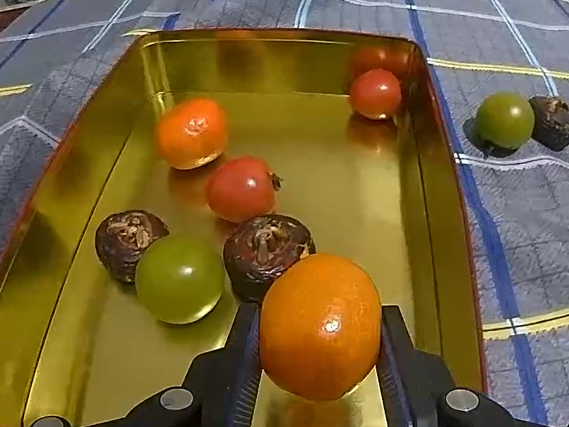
Q: How much jaw opening does the green fruit seen at column 179, row 278 require? Answer in a sentence.
A: The width of the green fruit seen at column 179, row 278 is 1.4 in.
Q: Depth to the green fruit seen at column 179, row 278, please. Answer in a sentence.
A: Seen from the camera, the green fruit seen at column 179, row 278 lies at a depth of 6.1 in.
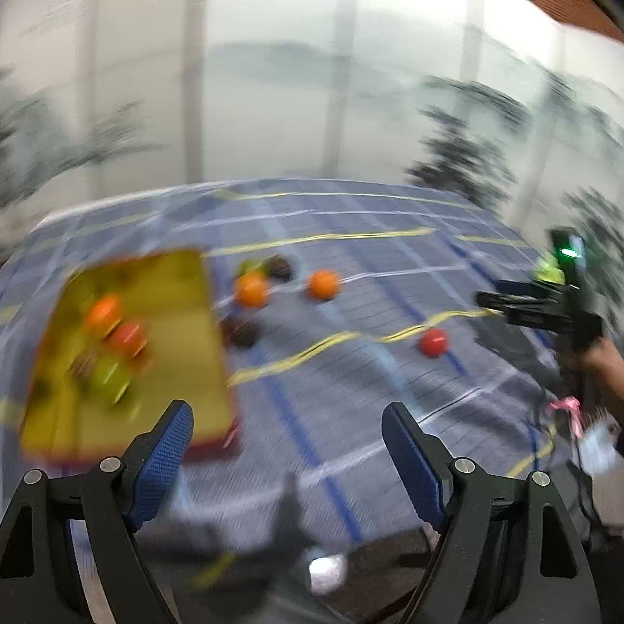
Q: How much jaw opening does the smooth orange fruit seen at column 251, row 289 require? Answer in a sentence.
A: The width of the smooth orange fruit seen at column 251, row 289 is 1.4 in.
Q: Depth to the small red tomato seen at column 433, row 343, please. Answer in a sentence.
A: Seen from the camera, the small red tomato seen at column 433, row 343 lies at a depth of 10.9 in.
